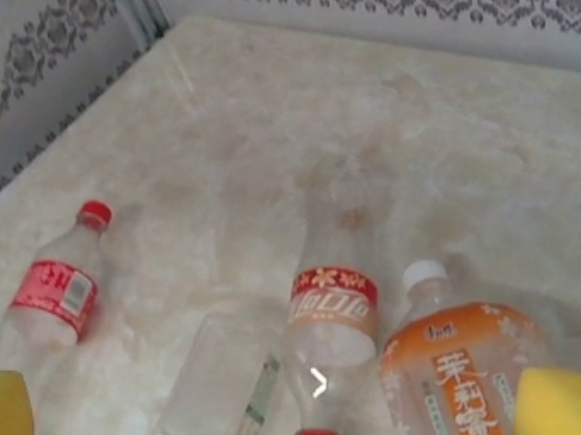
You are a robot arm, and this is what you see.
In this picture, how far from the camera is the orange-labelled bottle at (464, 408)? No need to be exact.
~0.35 meters
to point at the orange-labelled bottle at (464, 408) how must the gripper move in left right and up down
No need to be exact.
0.10 meters right and 0.20 meters down
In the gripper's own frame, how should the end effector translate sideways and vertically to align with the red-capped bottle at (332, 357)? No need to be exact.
0.04 meters right and 0.24 meters down
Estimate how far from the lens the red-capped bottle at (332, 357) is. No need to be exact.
~0.44 meters
